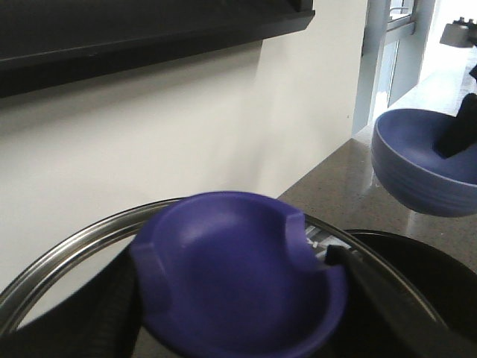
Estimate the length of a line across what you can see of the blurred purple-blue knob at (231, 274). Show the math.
Physical span ≈ 5.2 cm
Opposite edges: (137, 274), (344, 274)
Span in pixels = 344 - 137 = 207 px
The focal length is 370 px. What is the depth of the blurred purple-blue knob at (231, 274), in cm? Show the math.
Depth = focal length · physical span / span in pixels = 370 · 5.2 / 207 = 9.3 cm
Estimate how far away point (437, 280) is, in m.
0.382
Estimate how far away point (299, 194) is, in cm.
67.7
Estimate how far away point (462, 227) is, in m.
0.583
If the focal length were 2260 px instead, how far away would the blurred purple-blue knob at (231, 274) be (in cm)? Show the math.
Depth = focal length · physical span / span in pixels = 2260 · 5.2 / 207 = 56.8 cm
